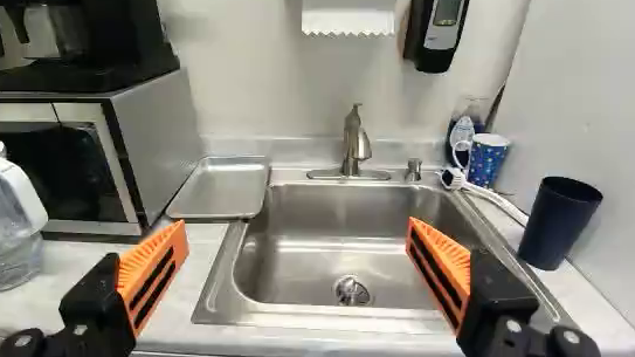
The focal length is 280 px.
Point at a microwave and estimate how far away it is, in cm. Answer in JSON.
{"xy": [108, 157], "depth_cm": 50.3}
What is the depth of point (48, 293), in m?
0.489
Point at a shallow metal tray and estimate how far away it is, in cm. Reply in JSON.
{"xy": [225, 189], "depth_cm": 80.1}
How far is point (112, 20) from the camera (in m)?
0.522
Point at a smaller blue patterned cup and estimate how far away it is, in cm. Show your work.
Position in the image: (489, 148)
Edge pixels: (477, 184), (493, 135)
Size in the image = √((493 - 477)² + (184 - 135)²) = 52 px
Physical size ≈ 14.0 cm
Distance from the camera = focal length × physical size / size in the image = 280 × 14.0 / 52 = 75.4 cm
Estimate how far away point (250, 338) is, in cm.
43.3
